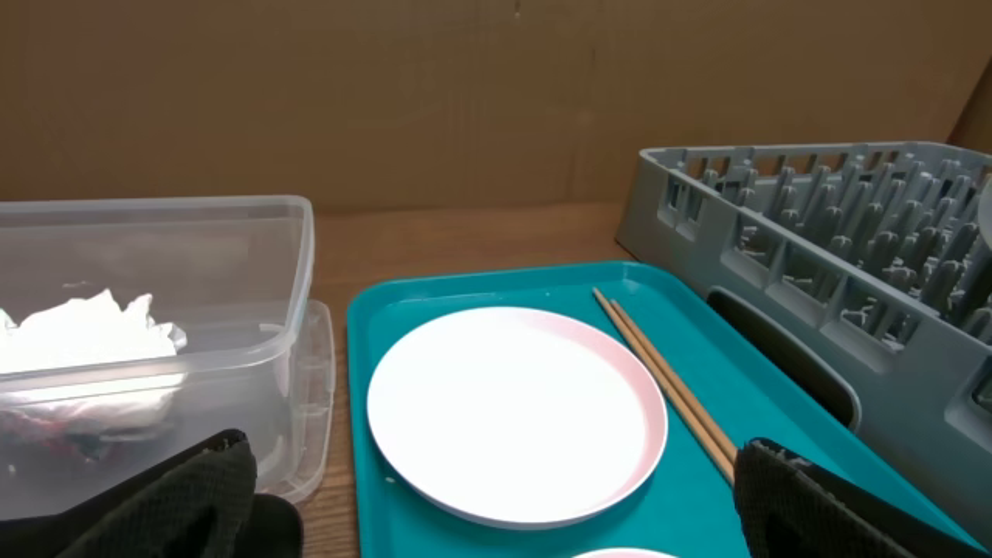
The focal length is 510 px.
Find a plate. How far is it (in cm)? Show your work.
Position in the image: (518, 419)
Opposite edges: (369, 418), (665, 418)
Apparent size = 665 - 369 = 296 px
True size ≈ 18.1 cm
Distance = focal length · true size / apparent size = 510 · 18.1 / 296 = 31.2 cm
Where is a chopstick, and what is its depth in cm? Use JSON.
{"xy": [707, 433], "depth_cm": 32.3}
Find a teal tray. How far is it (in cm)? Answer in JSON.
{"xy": [676, 520], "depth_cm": 27.2}
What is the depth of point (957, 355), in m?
0.28
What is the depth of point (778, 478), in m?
0.08
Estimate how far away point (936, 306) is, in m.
0.43
